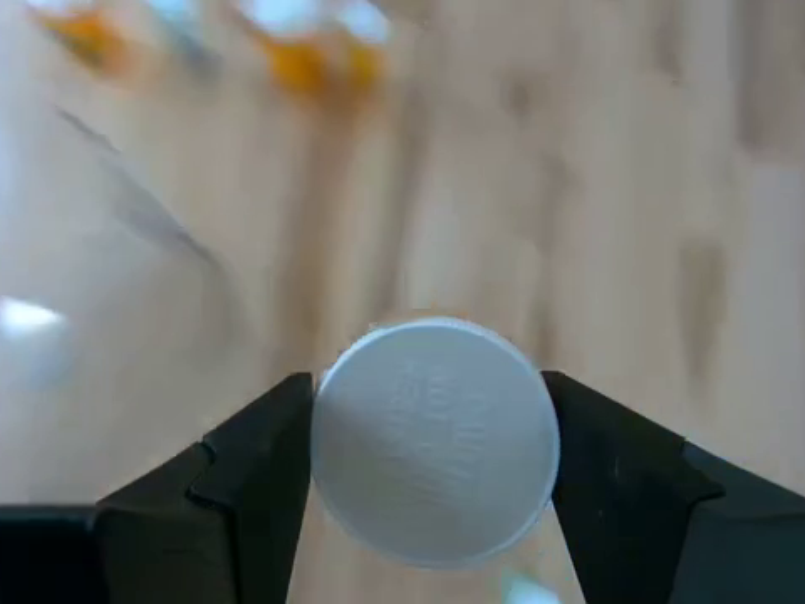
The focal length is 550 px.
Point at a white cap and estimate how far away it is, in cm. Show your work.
Location: (435, 437)
Opposite edges: (436, 317), (436, 566)
Size in the image = 566 - 317 = 249 px
Real size: about 4.5 cm
Depth = focal length * real size / size in the image = 550 * 4.5 / 249 = 9.9 cm
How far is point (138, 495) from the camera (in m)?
0.060
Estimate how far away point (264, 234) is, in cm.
38.2
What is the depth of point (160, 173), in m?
0.396
